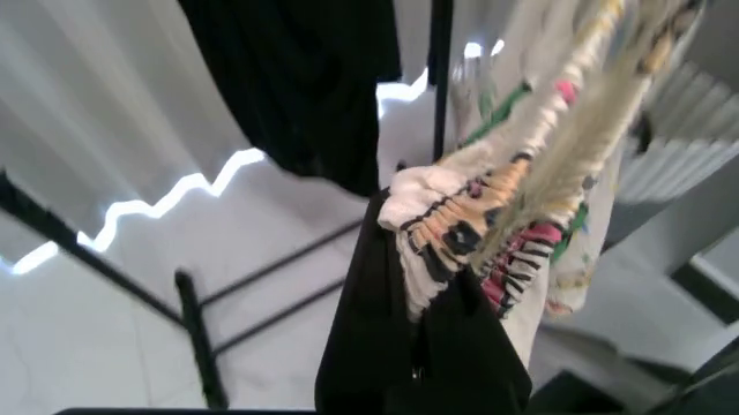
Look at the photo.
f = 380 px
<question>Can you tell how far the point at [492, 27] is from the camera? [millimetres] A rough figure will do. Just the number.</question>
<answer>1493</answer>
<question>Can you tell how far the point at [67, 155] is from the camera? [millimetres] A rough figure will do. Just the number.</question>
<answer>1030</answer>
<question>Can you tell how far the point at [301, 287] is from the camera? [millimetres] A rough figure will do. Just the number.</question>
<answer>1006</answer>
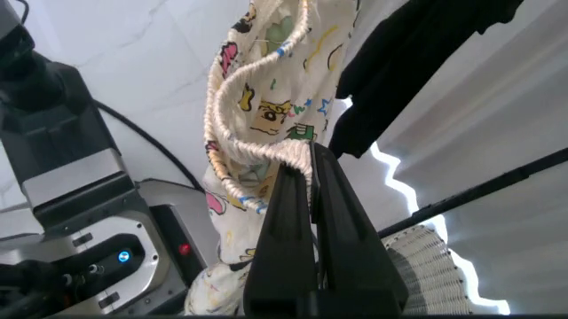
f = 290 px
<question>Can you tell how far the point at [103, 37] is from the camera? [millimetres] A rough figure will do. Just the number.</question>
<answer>1275</answer>
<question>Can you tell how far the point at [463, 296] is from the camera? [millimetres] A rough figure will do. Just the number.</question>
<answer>728</answer>
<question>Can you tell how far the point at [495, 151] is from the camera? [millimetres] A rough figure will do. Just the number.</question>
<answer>1076</answer>
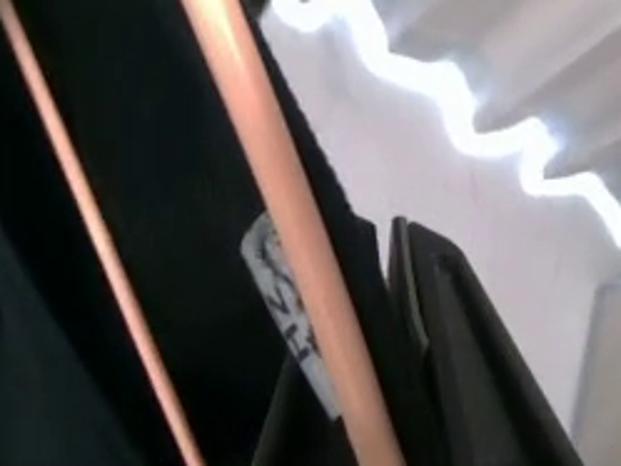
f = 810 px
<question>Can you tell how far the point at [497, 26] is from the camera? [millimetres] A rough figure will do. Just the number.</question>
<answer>1321</answer>
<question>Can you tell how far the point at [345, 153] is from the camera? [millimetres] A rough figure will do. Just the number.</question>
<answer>1398</answer>
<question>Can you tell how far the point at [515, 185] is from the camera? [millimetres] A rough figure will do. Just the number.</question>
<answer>1544</answer>
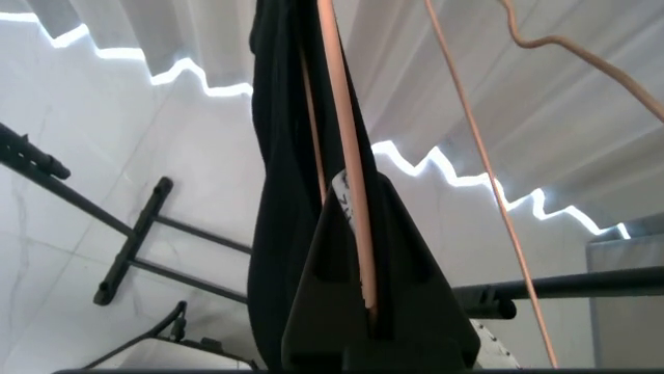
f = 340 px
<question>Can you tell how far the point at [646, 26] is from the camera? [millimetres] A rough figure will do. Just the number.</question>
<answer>631</answer>
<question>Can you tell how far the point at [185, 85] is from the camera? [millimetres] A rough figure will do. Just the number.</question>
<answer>1209</answer>
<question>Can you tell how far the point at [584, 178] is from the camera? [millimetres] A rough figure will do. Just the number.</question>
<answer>1081</answer>
